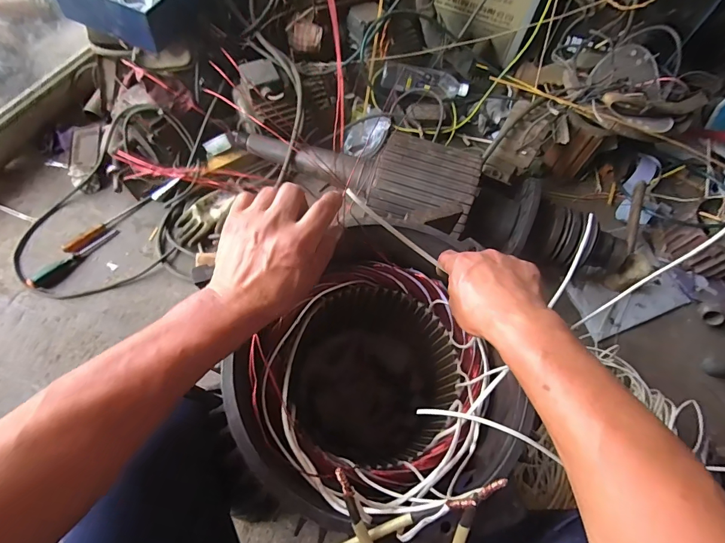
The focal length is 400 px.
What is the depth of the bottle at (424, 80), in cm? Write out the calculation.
Edge pixels: (382, 74), (469, 89)
Actual size ≈ 24.5 cm
Size in the image = √((469 - 382)² + (89 - 74)²) = 88 px
Distance from the camera = focal length · actual size / size in the image = 400 · 24.5 / 88 = 111.4 cm
